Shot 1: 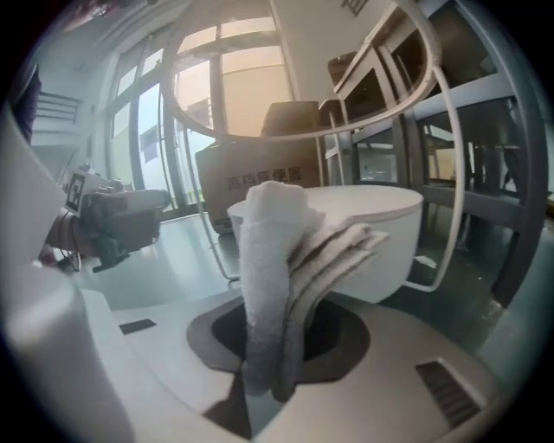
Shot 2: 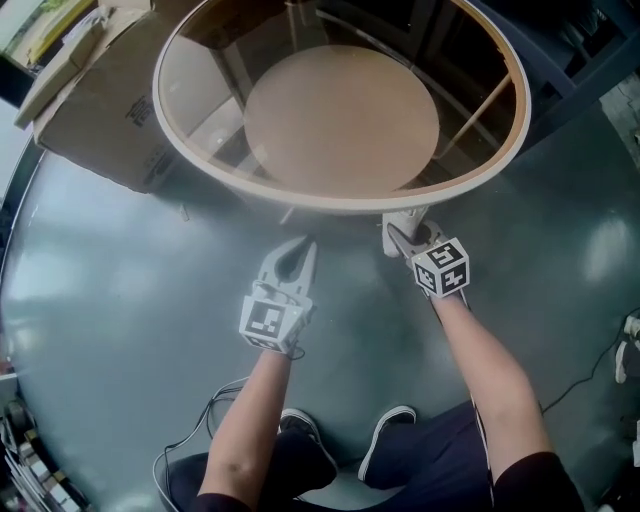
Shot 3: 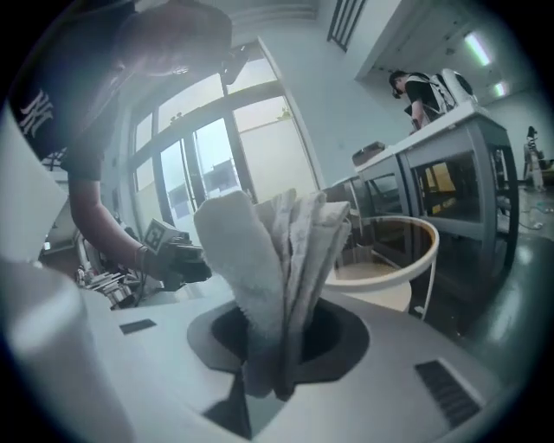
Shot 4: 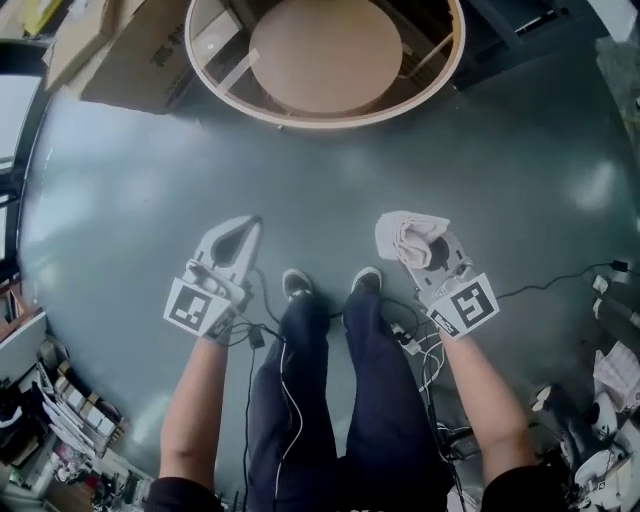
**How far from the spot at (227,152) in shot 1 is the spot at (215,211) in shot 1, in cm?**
around 33.0 cm

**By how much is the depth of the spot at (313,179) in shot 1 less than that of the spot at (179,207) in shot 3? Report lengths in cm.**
123.6 cm

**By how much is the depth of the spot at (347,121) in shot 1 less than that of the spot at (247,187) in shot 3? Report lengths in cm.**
129.3 cm

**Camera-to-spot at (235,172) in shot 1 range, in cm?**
around 65.2 cm

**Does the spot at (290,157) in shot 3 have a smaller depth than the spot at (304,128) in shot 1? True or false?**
false

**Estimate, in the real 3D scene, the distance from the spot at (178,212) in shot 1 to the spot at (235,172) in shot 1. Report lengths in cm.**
around 155.5 cm

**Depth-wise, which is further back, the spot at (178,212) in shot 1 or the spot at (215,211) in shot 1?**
the spot at (178,212) in shot 1

